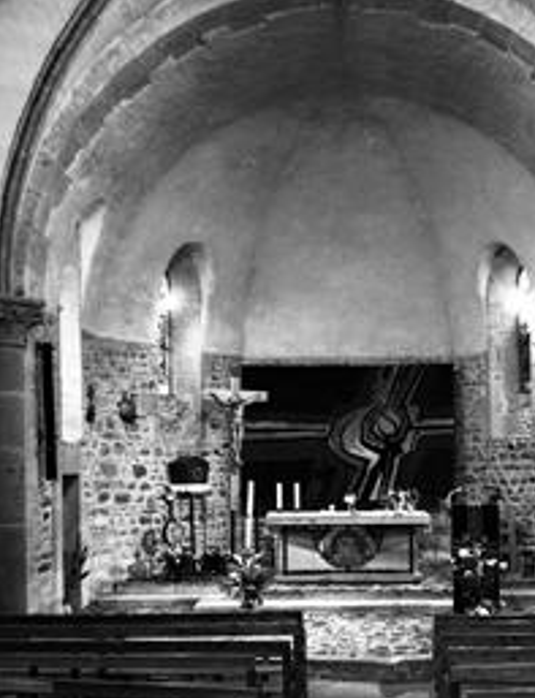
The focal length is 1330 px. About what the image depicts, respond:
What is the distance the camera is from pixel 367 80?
67.7 ft

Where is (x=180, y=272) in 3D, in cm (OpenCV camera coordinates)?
(-150, -133, 2316)

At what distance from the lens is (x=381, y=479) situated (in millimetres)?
24446

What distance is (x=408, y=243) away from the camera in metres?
23.5

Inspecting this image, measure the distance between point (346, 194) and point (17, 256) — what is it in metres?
9.38

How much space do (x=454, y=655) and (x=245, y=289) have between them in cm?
1432

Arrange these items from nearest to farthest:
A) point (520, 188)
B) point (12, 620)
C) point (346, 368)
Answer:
point (12, 620)
point (520, 188)
point (346, 368)

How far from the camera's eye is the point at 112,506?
21227 mm

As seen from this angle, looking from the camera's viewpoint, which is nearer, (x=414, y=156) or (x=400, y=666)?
(x=400, y=666)

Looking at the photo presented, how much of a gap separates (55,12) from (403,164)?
386 inches

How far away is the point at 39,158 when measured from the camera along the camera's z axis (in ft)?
49.4

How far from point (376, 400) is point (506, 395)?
2690mm

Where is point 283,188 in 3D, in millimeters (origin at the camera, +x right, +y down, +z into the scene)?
(278, -2775, 22963)

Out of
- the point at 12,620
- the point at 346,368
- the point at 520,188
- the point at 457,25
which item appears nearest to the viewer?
the point at 12,620

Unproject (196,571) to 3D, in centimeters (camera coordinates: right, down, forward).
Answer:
(-108, 345, 2160)

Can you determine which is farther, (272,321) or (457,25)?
(272,321)

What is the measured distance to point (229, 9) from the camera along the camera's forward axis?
16.4 meters

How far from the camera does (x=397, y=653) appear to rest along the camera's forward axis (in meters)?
15.0

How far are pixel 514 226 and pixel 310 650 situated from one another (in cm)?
885

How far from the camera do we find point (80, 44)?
14.4 metres

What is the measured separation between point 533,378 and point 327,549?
14.5 feet

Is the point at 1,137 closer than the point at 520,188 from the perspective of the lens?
Yes

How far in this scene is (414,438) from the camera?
24376 millimetres
